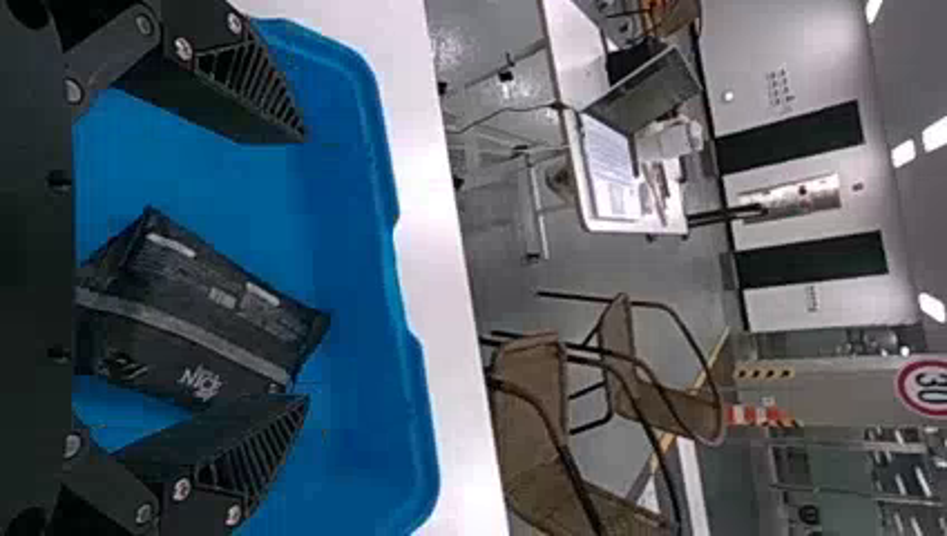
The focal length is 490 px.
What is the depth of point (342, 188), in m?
0.345
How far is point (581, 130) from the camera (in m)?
1.079
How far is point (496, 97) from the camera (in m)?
2.296
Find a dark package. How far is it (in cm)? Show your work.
Position in the image: (195, 336)
Endpoints: (146, 391), (227, 260)
Size in the image = sqrt((227 - 146)**2 + (391 - 260)**2) = 154 px
True size ~ 7.8 cm
Depth = focal length * true size / size in the image = 490 * 7.8 / 154 = 24.8 cm
